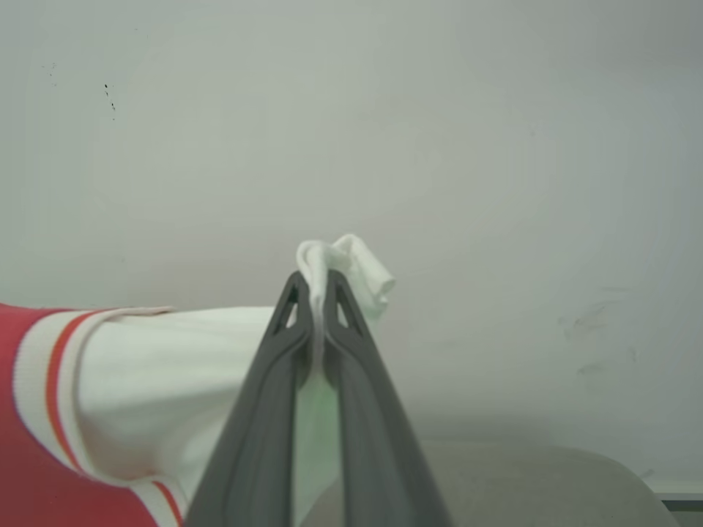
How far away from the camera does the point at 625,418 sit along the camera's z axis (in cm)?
60.6

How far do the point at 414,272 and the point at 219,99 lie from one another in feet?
1.175

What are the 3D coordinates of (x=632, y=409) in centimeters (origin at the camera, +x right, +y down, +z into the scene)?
(44.7, 23.3, 59.7)

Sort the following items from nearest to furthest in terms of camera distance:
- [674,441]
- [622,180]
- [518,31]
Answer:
[518,31]
[622,180]
[674,441]

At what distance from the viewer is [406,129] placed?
447mm

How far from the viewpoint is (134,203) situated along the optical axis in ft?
1.702

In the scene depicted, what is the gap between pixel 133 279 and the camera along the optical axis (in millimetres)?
578

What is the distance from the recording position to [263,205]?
50.3cm

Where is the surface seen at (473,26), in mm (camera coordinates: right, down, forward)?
(133, -260, 395)

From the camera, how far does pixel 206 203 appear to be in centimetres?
50.9

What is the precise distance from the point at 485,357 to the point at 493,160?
0.304 m

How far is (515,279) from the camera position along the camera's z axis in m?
0.520

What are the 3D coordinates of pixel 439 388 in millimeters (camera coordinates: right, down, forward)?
(146, 210, 616)

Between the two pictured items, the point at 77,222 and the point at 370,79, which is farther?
the point at 77,222

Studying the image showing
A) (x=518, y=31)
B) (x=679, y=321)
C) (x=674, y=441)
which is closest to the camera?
(x=518, y=31)

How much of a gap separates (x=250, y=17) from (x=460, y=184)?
32.9cm

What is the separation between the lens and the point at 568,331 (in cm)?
54.8

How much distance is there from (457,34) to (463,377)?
0.489 metres

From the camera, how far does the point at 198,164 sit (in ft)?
1.593

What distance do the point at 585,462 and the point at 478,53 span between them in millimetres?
513

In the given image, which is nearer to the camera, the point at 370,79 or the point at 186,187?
the point at 370,79

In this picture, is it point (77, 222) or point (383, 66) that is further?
point (77, 222)

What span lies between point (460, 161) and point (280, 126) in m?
0.234
